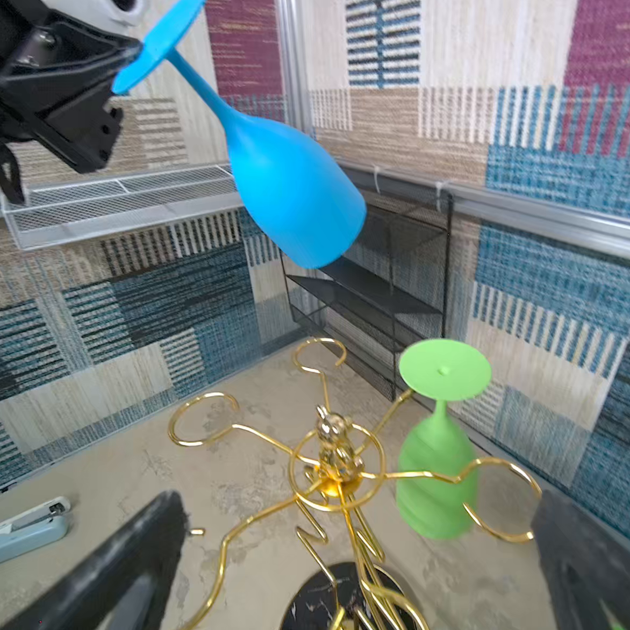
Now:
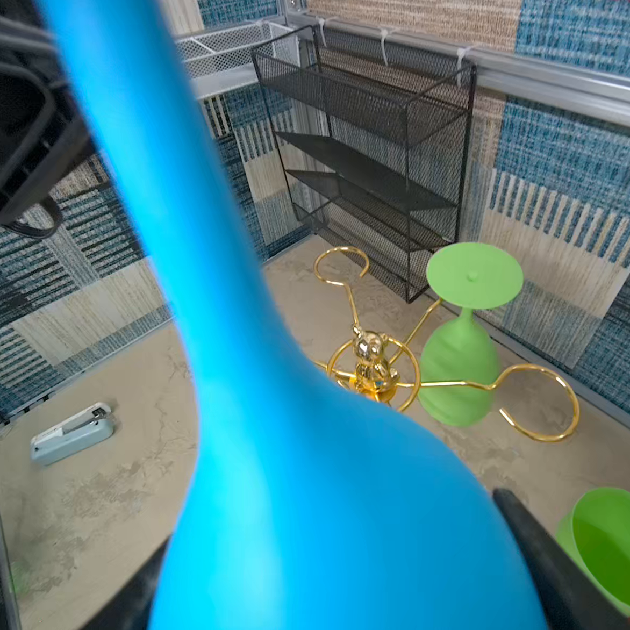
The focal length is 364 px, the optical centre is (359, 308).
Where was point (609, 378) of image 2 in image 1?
[608, 499]
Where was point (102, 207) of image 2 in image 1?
[110, 297]
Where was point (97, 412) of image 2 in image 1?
[54, 507]
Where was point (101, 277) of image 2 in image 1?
[95, 363]
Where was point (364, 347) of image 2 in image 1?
[326, 428]
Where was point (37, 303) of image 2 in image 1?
[25, 386]
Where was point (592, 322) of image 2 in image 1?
[582, 434]
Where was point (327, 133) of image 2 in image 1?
hidden
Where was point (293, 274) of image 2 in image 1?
[285, 373]
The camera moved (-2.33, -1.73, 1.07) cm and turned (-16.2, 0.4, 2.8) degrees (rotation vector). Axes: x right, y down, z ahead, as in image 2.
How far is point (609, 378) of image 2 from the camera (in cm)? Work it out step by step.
Same point in image 1: (608, 499)
Lens distortion: small, but non-square pixels can throw off triangulation
Estimated depth ≈ 55.6 cm
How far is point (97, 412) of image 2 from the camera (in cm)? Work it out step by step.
Same point in image 1: (54, 507)
Lens distortion: small, but non-square pixels can throw off triangulation
Estimated depth ≈ 56.6 cm
